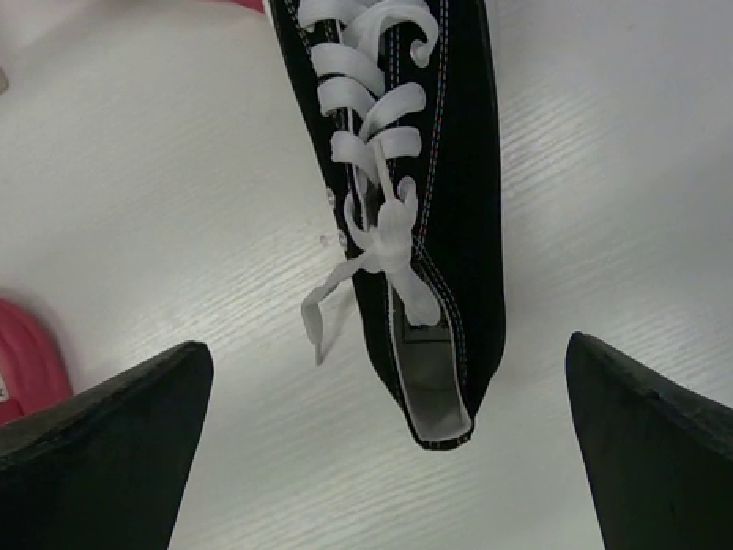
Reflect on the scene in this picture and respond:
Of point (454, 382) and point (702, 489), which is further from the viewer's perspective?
point (454, 382)

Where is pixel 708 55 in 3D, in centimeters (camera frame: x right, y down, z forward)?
(15.7, -10.1, 27.4)

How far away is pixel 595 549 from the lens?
0.295 metres

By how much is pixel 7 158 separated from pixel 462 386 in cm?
27.3

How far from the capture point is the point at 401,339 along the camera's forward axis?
0.784 ft

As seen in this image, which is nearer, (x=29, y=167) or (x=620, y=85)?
(x=620, y=85)

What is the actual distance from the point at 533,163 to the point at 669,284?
8.5 centimetres

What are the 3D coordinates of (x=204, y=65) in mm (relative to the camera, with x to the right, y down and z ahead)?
(-82, -106, 319)

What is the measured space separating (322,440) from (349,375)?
0.036 meters

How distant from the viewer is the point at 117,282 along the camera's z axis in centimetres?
33.5

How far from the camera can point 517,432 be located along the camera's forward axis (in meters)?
0.299

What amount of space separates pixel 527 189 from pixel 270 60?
14.2 centimetres

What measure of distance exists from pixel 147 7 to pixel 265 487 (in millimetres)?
254

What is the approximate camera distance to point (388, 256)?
7.97 inches

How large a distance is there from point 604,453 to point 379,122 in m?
0.132

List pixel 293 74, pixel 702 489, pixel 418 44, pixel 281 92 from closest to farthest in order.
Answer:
1. pixel 702 489
2. pixel 418 44
3. pixel 293 74
4. pixel 281 92

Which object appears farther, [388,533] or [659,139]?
[388,533]

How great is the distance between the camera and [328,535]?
1.050 feet

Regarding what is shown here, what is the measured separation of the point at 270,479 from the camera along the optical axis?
1.065 ft

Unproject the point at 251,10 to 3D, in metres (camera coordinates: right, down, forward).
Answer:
(-0.057, -0.132, 0.313)

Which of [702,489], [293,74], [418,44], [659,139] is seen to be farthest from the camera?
[659,139]

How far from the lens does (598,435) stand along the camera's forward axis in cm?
12.2

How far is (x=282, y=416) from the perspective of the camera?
321mm
